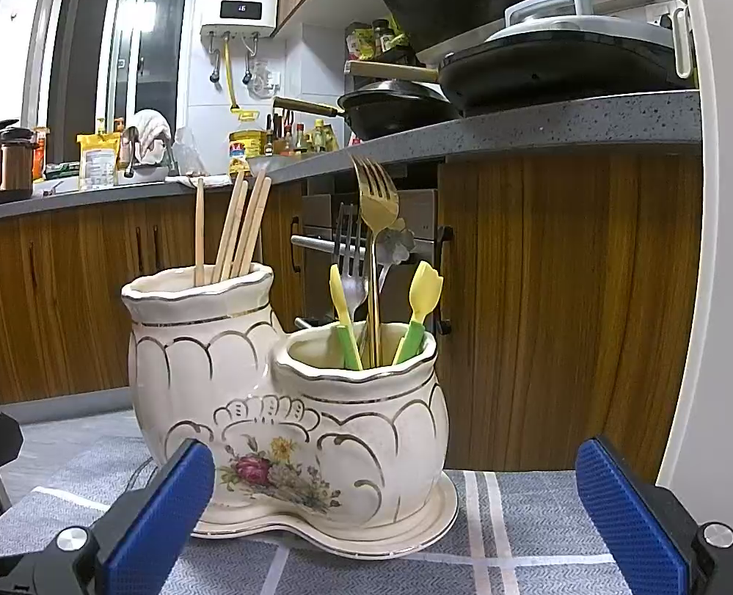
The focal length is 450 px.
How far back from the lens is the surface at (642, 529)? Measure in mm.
64
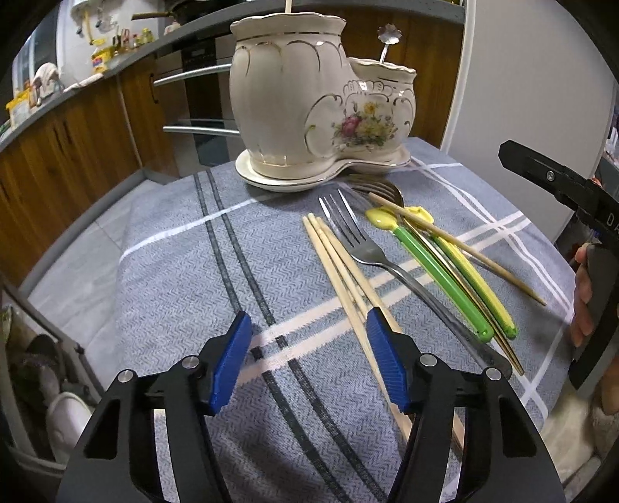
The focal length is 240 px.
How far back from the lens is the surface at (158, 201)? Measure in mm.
202
